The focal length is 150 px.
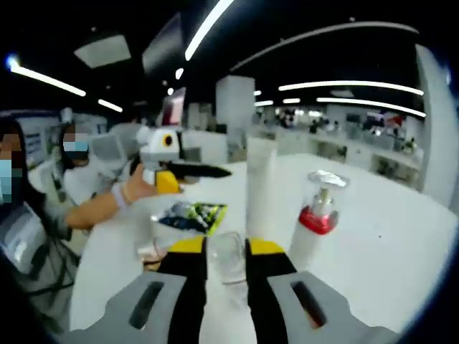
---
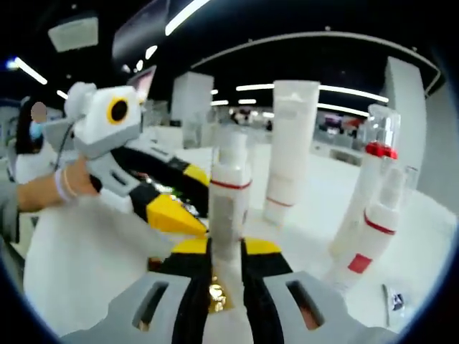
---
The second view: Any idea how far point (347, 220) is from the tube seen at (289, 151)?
about 10.2 centimetres
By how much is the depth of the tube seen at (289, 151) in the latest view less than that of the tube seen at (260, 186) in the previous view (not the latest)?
4.4 centimetres
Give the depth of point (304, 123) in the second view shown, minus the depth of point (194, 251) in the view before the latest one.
6.2 centimetres
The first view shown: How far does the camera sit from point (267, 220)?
about 22.7 centimetres
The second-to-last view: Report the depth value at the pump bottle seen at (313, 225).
about 11.6 centimetres
